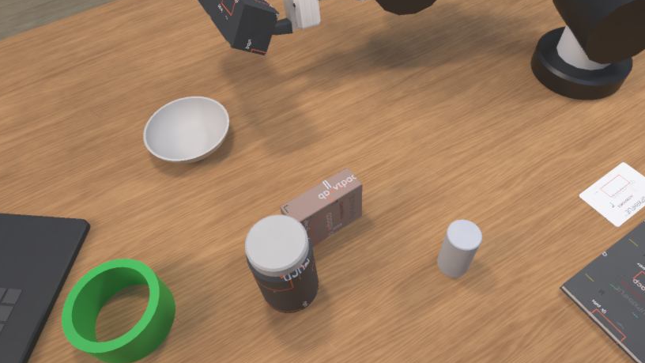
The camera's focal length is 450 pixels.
**How far back from the lens is the box at (x=327, y=206), in centimetres?**
47.1 cm.

**In this image, which is closer: the bowl at (x=186, y=130) or the card at (x=620, y=194)?**
The card.

**How far is the card at (x=620, y=194) located from pixel (x=587, y=83), in centimetres?**
16.0 cm.

